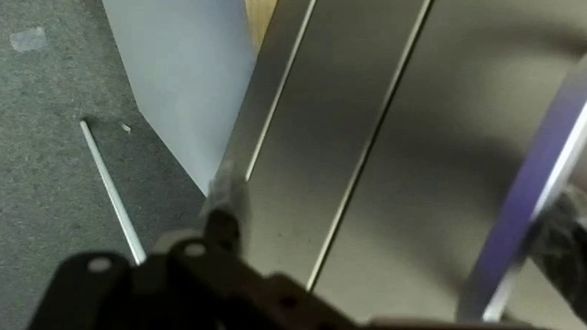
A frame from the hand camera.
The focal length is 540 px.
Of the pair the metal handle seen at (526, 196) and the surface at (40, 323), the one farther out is the metal handle seen at (526, 196).
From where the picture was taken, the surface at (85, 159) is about 1.165 m away.
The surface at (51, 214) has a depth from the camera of 1.184 m.
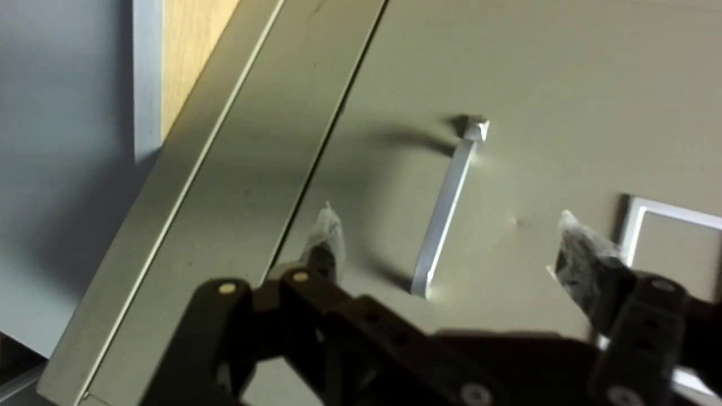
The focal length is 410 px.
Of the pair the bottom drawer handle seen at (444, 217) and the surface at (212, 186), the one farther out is the surface at (212, 186).
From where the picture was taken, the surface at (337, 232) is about 0.154 m away.
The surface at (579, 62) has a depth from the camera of 0.252 m.
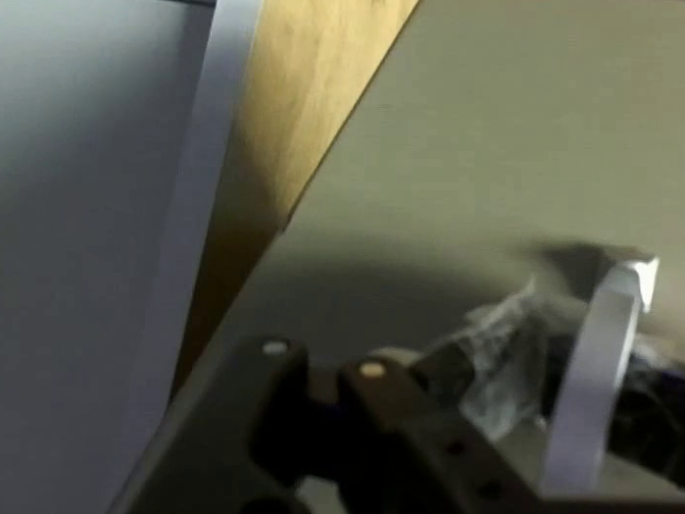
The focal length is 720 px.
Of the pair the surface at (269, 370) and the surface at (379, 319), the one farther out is the surface at (379, 319).
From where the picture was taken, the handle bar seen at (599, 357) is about 0.138 m away.
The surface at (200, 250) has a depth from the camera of 0.374 m.
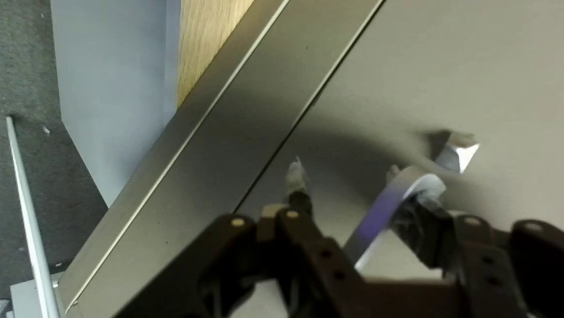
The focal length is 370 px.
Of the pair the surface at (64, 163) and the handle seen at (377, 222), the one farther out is the surface at (64, 163).
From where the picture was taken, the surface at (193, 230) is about 0.257 m away.
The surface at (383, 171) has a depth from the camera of 0.186 m.
